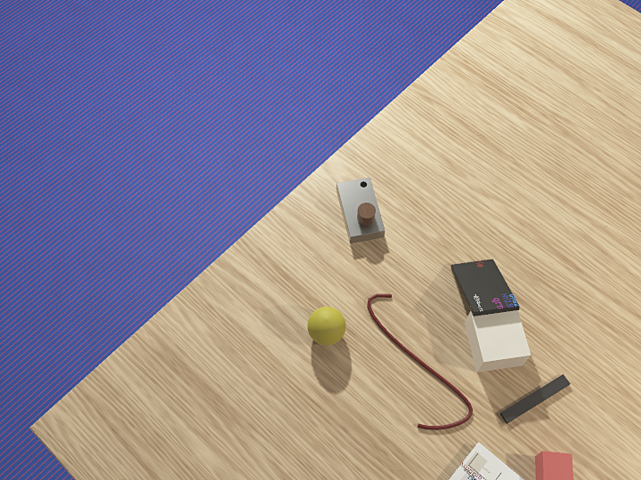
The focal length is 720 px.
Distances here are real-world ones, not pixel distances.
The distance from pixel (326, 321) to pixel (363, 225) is 17 cm.
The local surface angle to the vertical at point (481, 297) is 61 degrees.
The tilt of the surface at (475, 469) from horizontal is 0 degrees.
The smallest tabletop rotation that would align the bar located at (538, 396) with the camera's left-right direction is 30 degrees.
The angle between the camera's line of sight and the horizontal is 63 degrees.
